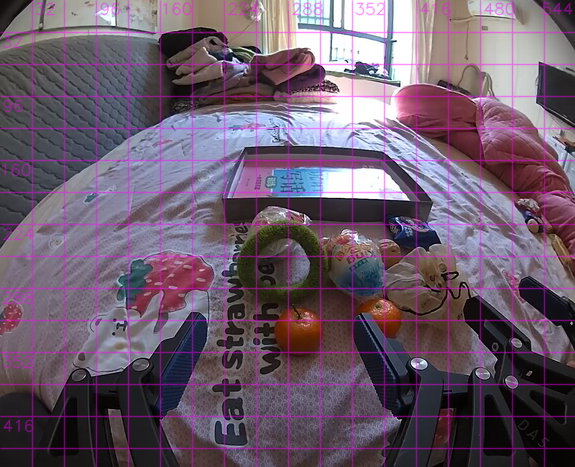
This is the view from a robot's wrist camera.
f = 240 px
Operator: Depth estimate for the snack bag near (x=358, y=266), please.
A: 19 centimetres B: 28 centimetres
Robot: A
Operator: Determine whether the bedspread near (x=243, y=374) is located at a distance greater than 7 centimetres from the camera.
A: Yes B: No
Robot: A
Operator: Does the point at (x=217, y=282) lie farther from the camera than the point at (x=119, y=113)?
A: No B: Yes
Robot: A
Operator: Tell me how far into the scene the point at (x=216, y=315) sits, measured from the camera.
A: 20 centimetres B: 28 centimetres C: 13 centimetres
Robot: A
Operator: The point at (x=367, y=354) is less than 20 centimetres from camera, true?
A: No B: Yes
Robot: B
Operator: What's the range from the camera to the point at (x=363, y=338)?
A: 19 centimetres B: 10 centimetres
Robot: B
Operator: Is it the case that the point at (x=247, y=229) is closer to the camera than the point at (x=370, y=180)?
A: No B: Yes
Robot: B
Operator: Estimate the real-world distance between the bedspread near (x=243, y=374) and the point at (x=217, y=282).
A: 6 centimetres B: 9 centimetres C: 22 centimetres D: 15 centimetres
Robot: B
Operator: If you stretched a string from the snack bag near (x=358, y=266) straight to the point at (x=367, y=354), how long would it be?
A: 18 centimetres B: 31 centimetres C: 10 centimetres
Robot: C
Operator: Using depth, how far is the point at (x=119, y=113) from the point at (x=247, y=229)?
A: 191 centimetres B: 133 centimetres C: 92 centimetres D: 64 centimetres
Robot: C
